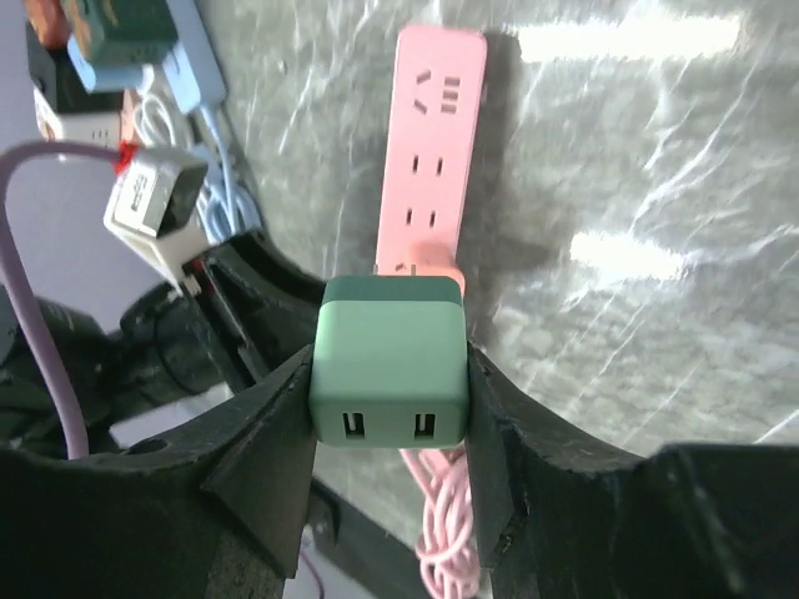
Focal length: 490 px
The breadth of the strip is about 42 millimetres.
The true length of the strip, not its pixel size, is 114 millimetres.
The strip and the green two-port plug differ in depth, and the closer of them is the green two-port plug.
